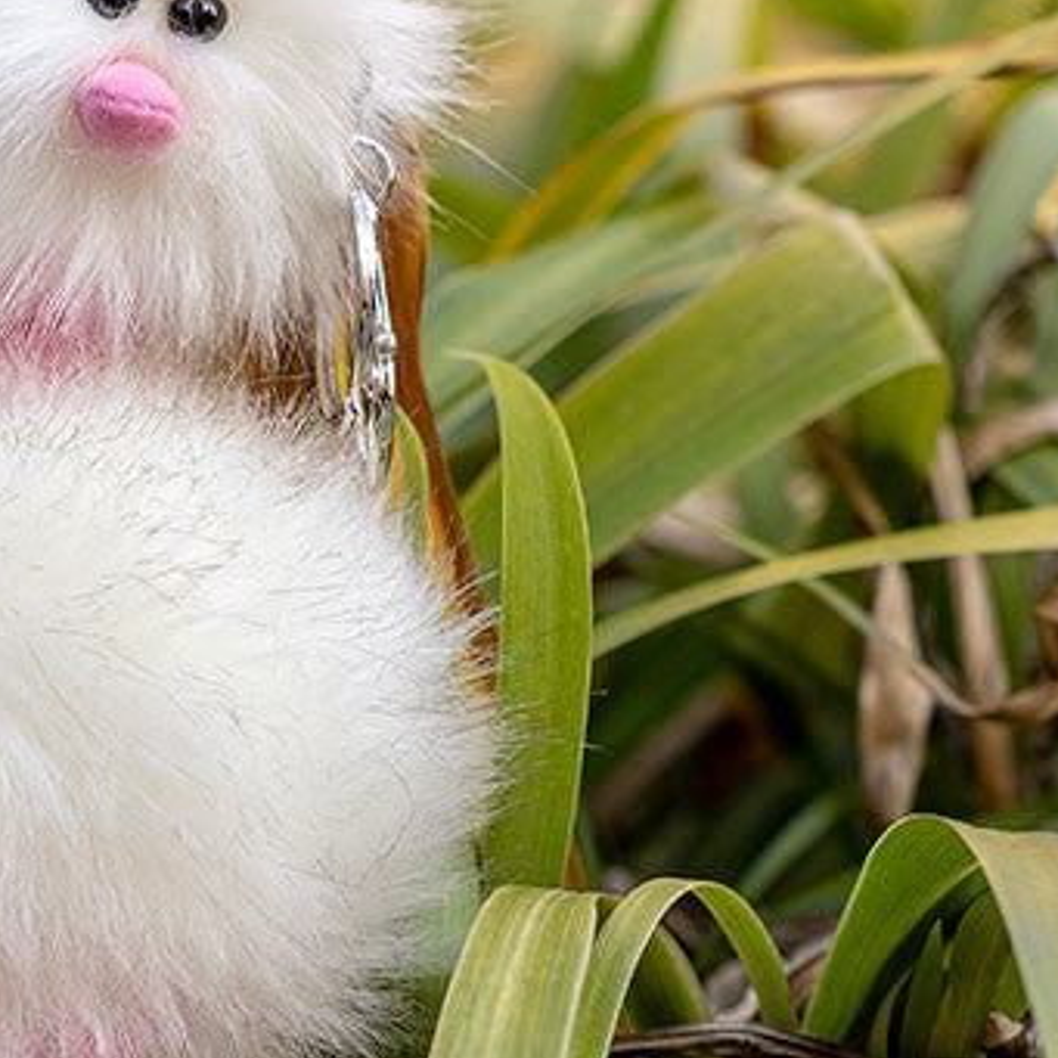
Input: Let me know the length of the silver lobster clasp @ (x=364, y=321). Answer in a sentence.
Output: Based on the photo, the length of the silver lobster clasp @ (x=364, y=321) is estimated at 38 millimetres.
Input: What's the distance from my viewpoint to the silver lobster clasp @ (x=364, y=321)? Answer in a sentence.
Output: The silver lobster clasp @ (x=364, y=321) appears at a camera distance of 418 millimetres.
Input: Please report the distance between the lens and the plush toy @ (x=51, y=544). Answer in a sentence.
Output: The plush toy @ (x=51, y=544) sits 377 millimetres from the camera.
